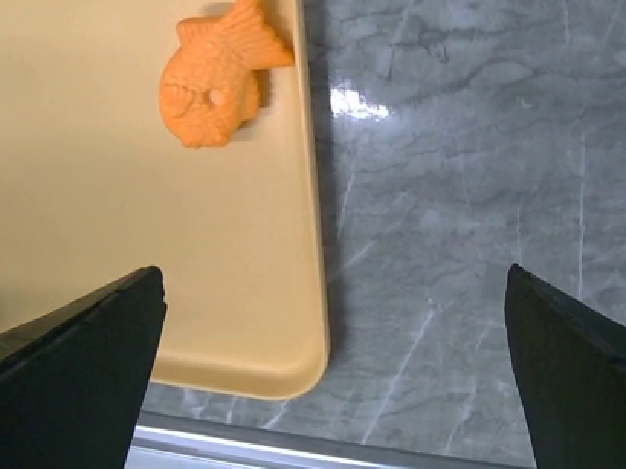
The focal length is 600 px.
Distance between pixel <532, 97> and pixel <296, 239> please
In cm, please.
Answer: Approximately 11.0 cm.
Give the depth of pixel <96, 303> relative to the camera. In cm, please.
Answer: That's 12.0 cm.
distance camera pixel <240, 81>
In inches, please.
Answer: Around 8.5 in.
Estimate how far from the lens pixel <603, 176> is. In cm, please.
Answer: About 20.7 cm.
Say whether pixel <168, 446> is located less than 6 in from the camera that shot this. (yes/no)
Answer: no
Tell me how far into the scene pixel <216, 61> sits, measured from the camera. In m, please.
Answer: About 0.211 m.
